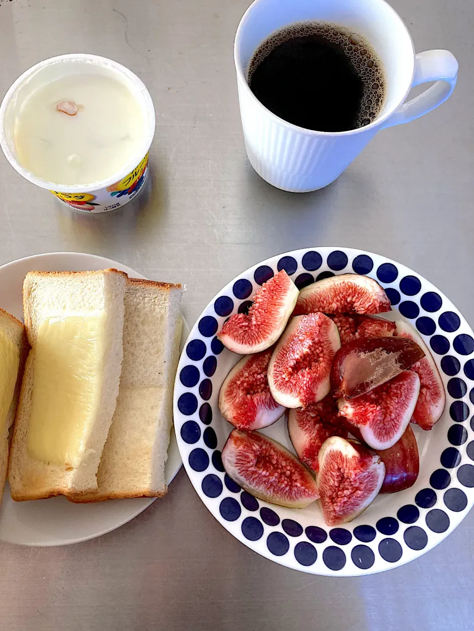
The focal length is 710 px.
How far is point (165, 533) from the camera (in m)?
0.382
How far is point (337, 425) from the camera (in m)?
0.360
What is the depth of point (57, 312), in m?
0.359
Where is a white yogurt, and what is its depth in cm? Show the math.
Pixel: (79, 130)
Edge pixels: (15, 144), (142, 114)
Size in the image = sqrt((142 - 15)^2 + (144 - 114)^2) = 130 px
Real size: about 6.8 cm
Distance = focal length * real size / size in the image = 710 * 6.8 / 130 = 37.1 cm
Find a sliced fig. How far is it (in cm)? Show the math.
Pixel: (426, 382)
Edge pixels: (406, 322), (434, 423)
Size in the image = sqrt((434 - 406)^2 + (423 - 322)^2) = 105 px
Real size: about 5.2 cm
Distance = focal length * real size / size in the image = 710 * 5.2 / 105 = 35.2 cm
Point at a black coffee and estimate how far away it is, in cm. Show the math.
Pixel: (318, 78)
Edge pixels: (252, 60), (383, 94)
Size in the image = sqrt((383 - 252)^2 + (94 - 60)^2) = 135 px
Real size: about 6.5 cm
Distance = focal length * real size / size in the image = 710 * 6.5 / 135 = 34.2 cm
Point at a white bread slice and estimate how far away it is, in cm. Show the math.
Pixel: (67, 303)
Edge pixels: (48, 497), (84, 273)
Size in the image = sqrt((84 - 48)^2 + (497 - 273)^2) = 227 px
Real size: about 11.5 cm
Distance = focal length * real size / size in the image = 710 * 11.5 / 227 = 36.0 cm
